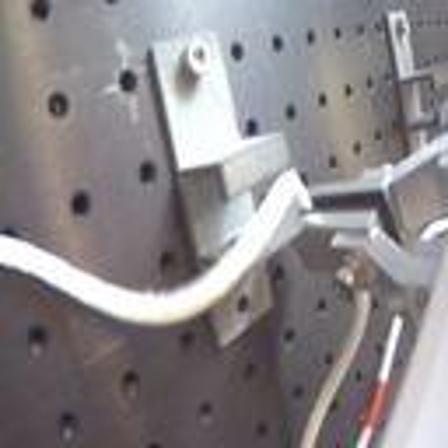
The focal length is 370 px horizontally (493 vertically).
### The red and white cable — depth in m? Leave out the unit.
0.209

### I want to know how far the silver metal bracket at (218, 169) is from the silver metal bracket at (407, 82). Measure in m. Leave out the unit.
0.179

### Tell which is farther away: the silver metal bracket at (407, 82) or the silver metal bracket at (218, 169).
silver metal bracket at (407, 82)

